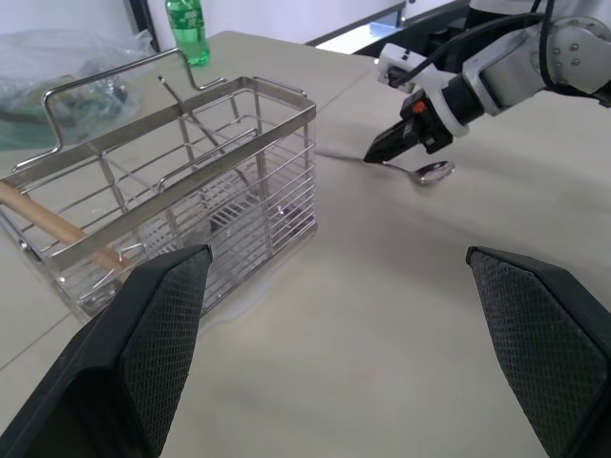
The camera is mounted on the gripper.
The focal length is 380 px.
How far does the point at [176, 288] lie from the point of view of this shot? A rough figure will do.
About 3in.
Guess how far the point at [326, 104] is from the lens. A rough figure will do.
About 22in.
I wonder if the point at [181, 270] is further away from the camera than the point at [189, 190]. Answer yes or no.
No.
